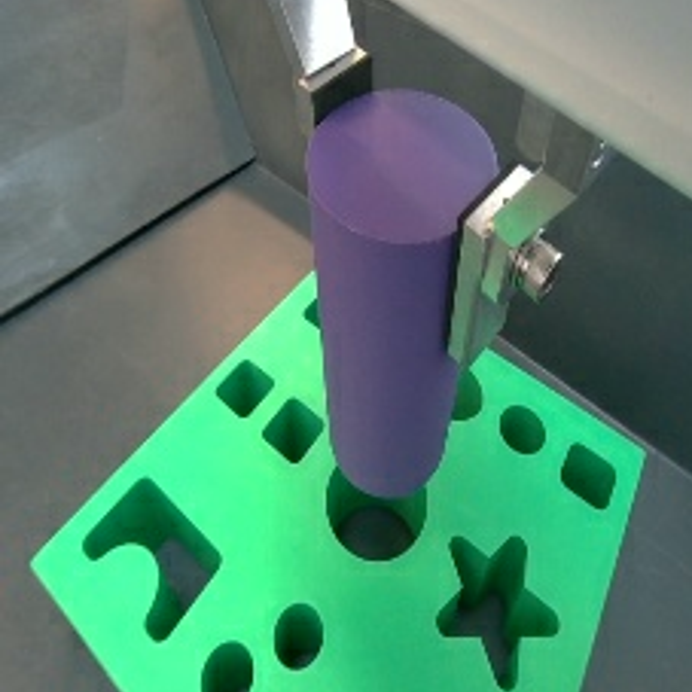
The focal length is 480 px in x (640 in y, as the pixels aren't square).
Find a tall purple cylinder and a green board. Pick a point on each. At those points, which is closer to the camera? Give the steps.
Tall purple cylinder: at (391, 175), depth ≈ 11.7 cm
Green board: at (230, 580), depth ≈ 22.1 cm
Comparison: 11.7 < 22.1
Answer: tall purple cylinder
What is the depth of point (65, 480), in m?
0.301
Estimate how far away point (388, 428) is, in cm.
15.4
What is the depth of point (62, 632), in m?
0.254
